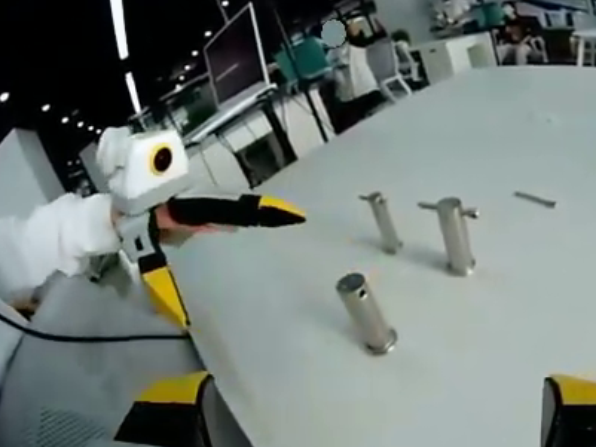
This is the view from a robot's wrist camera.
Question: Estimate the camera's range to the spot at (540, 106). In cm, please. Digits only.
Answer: 44.7

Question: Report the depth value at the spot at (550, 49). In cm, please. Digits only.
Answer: 289.1

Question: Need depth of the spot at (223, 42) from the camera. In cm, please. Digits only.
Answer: 83.3

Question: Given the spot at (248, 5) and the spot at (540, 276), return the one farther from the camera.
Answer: spot at (248, 5)

